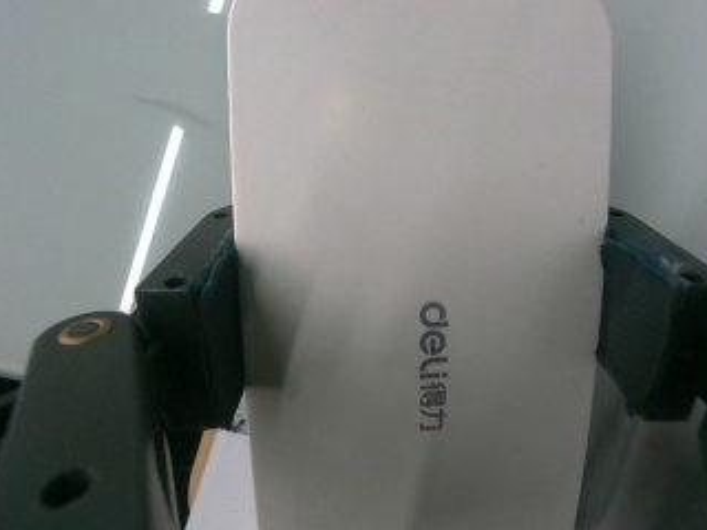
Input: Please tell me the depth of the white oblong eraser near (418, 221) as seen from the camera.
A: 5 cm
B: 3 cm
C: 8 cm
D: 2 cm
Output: C
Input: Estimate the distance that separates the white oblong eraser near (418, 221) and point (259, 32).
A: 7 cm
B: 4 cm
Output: B
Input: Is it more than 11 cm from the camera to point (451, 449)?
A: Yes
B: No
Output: B
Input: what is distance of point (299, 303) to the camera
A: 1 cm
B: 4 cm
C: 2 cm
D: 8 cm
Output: D
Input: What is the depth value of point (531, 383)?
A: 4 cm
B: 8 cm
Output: B
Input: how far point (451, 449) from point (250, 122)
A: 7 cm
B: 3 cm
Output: A
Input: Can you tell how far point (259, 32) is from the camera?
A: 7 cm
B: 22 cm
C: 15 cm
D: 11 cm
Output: A
